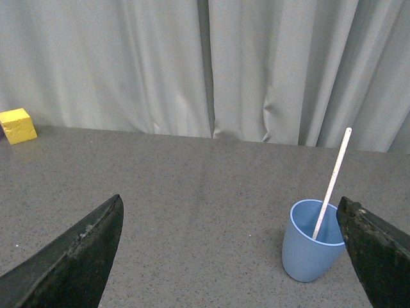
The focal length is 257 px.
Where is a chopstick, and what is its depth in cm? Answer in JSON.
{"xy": [333, 182], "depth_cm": 31.1}
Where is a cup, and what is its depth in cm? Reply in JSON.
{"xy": [309, 246], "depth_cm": 31.1}
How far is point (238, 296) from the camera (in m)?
0.350
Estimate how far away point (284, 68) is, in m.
0.578
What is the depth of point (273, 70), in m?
0.586
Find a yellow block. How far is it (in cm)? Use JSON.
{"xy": [17, 125], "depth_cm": 61.3}
